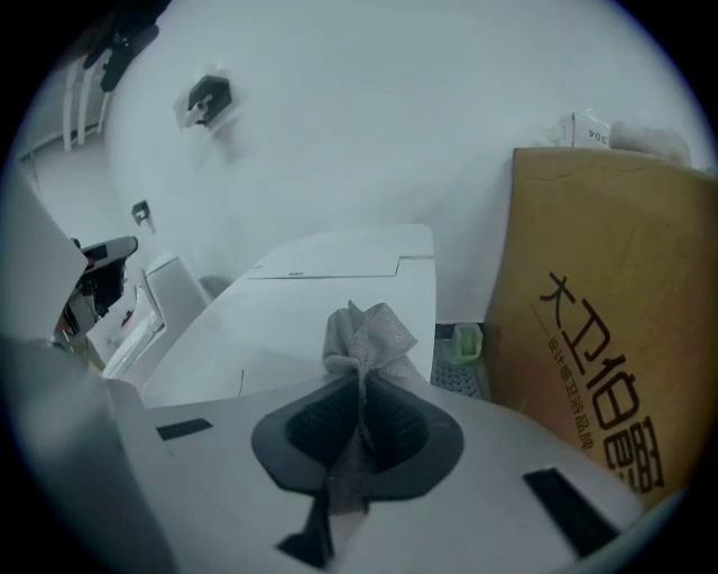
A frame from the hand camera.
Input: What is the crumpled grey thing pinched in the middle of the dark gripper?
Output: A piece of cloth
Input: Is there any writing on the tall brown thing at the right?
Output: Yes, it has dark Chinese characters printed on it.
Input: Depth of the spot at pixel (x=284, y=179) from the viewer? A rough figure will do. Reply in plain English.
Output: Somewhere near 44 centimeters.
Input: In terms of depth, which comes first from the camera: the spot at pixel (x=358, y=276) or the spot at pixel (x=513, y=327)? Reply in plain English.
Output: The spot at pixel (x=358, y=276), it seems.
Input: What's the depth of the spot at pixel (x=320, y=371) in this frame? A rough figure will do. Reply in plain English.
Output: Approximately 14 centimeters.
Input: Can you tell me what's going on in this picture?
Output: A fisheye view shows a gripper holding a bunched grey cloth in front of a smooth white fixture, with a large brown box standing by a white wall.
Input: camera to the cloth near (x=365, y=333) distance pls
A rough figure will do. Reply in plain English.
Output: I'd say 13 centimeters.
